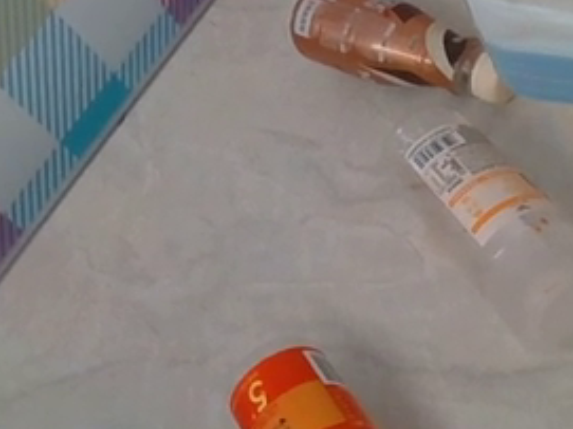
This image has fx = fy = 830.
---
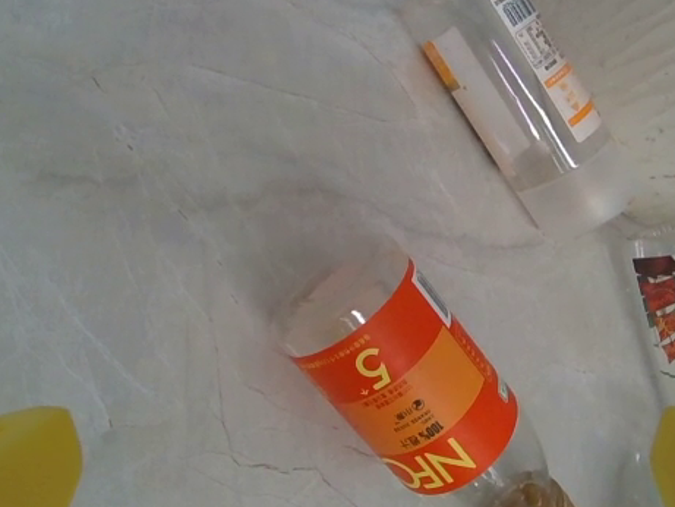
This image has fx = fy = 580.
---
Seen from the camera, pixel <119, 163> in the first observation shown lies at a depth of 701 mm.
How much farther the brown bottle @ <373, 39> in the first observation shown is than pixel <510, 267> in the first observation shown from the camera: 153 mm.
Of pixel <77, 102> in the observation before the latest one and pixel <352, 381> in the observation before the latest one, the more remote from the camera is pixel <77, 102> in the observation before the latest one.
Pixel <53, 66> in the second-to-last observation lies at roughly 777 mm from the camera.
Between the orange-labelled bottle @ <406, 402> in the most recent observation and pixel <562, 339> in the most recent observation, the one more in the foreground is the orange-labelled bottle @ <406, 402> in the most recent observation.
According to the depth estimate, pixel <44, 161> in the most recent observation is 206 mm from the camera.
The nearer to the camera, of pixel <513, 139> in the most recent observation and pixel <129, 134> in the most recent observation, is pixel <129, 134> in the most recent observation.
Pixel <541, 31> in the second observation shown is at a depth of 273 mm.
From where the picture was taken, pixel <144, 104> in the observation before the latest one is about 734 mm away.
